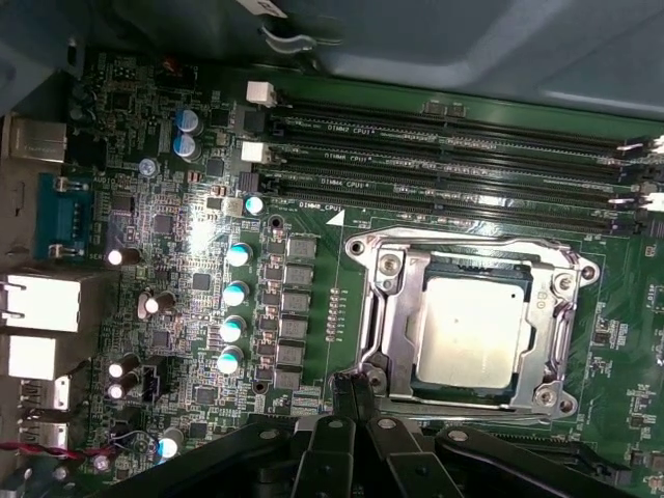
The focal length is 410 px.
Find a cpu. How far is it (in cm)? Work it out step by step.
Location: (472, 334)
Edges: (463, 387), (475, 280)
Apparent size = √((475 − 463)² + (387 − 280)²) = 108 px
Real size ≈ 4.3 cm
Distance from the camera = focal length × real size ÷ apparent size = 410 × 4.3 ÷ 108 = 16.3 cm
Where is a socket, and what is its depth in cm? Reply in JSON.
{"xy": [384, 311], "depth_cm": 16.1}
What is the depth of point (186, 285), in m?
0.162
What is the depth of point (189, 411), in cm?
16.7
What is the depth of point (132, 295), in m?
0.162
